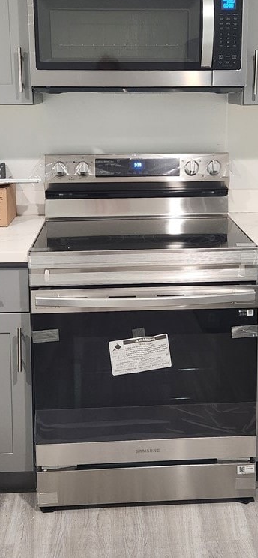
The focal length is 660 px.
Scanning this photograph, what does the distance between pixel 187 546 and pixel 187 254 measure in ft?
2.96

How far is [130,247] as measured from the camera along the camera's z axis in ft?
7.05

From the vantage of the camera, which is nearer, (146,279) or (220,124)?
(146,279)

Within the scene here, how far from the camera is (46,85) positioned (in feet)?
7.22

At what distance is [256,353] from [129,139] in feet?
3.26

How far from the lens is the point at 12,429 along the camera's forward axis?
7.54 feet

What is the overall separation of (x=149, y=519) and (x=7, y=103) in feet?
4.91

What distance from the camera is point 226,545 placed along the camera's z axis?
2130mm

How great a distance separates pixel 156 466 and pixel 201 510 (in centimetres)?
21

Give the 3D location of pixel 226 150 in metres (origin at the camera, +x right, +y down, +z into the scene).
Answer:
(0.40, -0.52, 2.63)

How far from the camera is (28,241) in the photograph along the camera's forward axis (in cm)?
225

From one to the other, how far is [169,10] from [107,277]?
0.93m

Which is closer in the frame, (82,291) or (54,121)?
(82,291)

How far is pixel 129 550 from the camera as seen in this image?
6.96 feet

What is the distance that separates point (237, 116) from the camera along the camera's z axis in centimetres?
260

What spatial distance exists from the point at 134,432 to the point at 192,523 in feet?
1.12

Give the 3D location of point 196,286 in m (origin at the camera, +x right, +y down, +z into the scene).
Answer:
(0.22, 0.02, 2.13)

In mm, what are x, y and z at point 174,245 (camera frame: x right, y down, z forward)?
(149, -111, 2155)

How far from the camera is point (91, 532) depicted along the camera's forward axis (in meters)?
2.21

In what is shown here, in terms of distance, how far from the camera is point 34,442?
2291mm

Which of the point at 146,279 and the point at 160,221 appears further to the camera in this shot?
the point at 160,221
